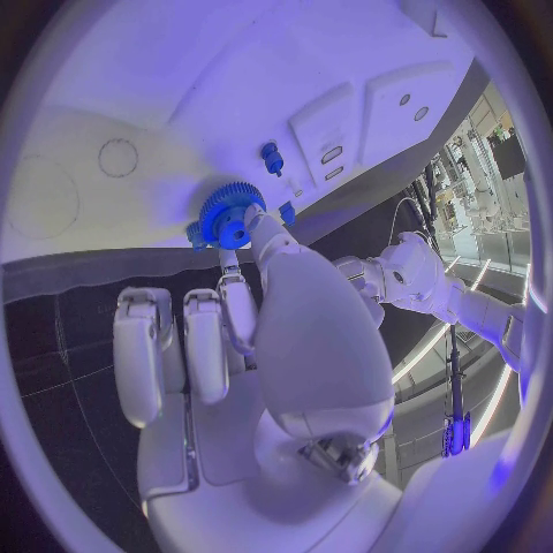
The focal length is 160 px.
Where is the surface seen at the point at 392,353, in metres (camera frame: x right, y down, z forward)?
(0.928, 0.470, 0.921)

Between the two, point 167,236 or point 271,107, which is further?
point 167,236

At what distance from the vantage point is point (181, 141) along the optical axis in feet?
0.218

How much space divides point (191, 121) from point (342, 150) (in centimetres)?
13.7

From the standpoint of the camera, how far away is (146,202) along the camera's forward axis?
8.7 cm

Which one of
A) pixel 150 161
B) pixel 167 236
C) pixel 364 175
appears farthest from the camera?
pixel 364 175

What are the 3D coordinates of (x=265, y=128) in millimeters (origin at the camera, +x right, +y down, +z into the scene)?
(-4, -80, 87)

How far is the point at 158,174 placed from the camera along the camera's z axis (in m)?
0.075

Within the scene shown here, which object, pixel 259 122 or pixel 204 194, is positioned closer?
pixel 259 122

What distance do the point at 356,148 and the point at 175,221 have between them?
19.8 cm

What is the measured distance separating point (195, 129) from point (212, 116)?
0.037 ft

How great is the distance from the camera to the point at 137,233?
10.6 cm

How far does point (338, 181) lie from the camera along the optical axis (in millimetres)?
195

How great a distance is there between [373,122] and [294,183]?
9.6 centimetres

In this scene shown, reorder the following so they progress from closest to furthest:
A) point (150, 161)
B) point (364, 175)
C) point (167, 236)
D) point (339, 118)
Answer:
1. point (150, 161)
2. point (339, 118)
3. point (167, 236)
4. point (364, 175)

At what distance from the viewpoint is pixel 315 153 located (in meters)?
0.120

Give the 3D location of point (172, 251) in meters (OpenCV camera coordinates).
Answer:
(-0.130, -0.026, 0.179)

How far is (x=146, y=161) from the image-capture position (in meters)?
0.063

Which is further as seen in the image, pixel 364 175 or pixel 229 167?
pixel 364 175

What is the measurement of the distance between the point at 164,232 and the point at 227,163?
0.279 ft

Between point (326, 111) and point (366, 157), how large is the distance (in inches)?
4.32

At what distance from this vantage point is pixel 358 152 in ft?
0.475

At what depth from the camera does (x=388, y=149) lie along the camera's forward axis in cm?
14.7
